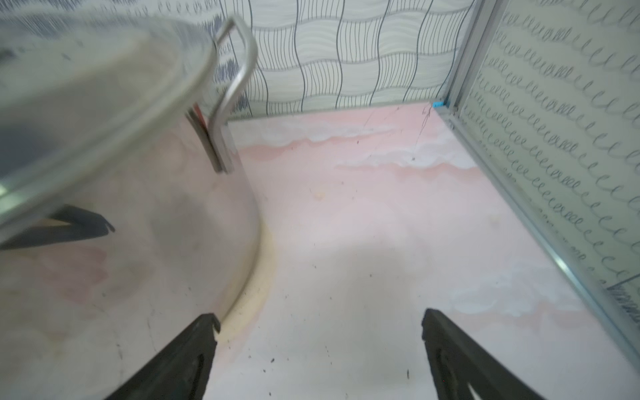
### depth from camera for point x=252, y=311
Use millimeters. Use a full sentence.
The distance from the camera to point x=252, y=311 is 202 mm.

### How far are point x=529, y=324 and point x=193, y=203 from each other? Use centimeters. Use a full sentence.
The distance from point x=529, y=324 to point x=193, y=203 is 27.2 cm.

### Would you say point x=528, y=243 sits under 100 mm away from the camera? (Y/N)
N

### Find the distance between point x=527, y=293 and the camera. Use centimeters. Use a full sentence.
Along the camera's viewing axis, point x=527, y=293 is 20.1 cm out.

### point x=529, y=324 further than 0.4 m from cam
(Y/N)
N

